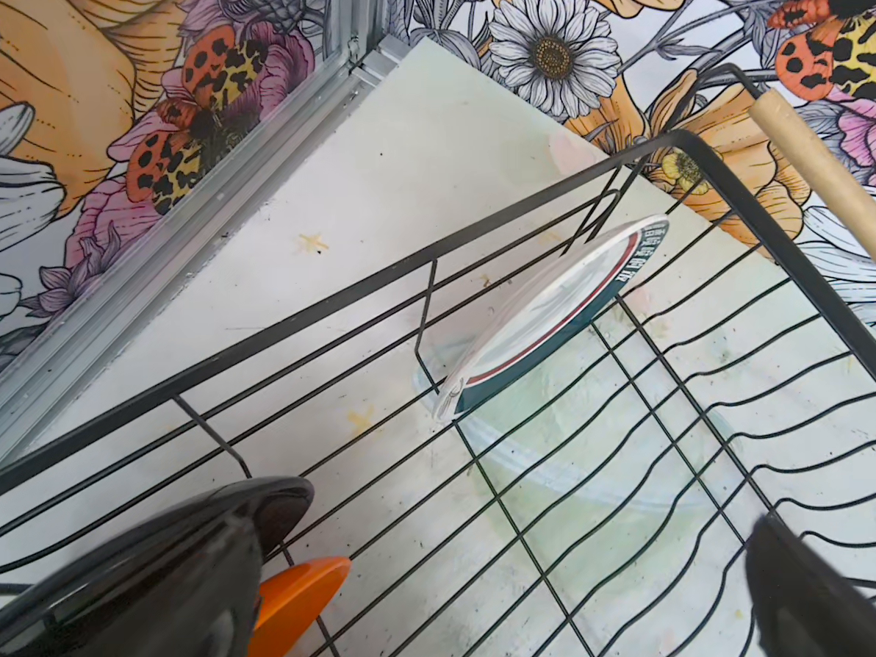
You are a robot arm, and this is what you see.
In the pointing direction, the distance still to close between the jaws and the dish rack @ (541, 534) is 16.5 cm.
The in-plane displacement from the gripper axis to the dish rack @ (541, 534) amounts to 2.7 cm to the right and 21.5 cm down.
